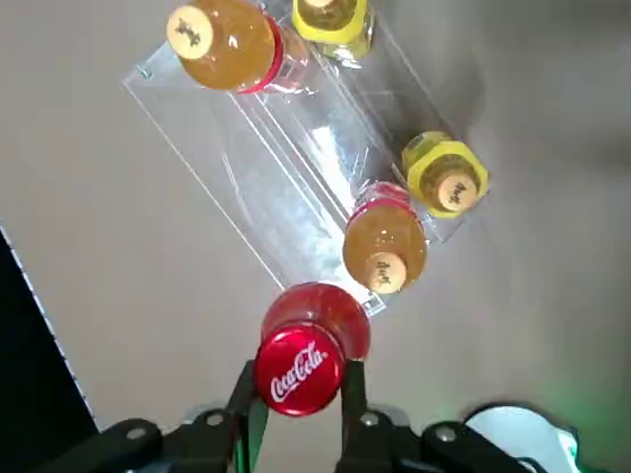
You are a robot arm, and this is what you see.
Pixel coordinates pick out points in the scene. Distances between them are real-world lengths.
The straight-line distance between pixel (445, 388) and pixel (270, 287) is 30 centimetres.
Relative to the camera, pixel (270, 287) sits at a depth of 64 centimetres.
The picture puts pixel (143, 125) at a depth of 59 centimetres.
The picture puts pixel (150, 396) at a depth of 73 centimetres.
Pixel (587, 3) sits 46 centimetres from the camera.
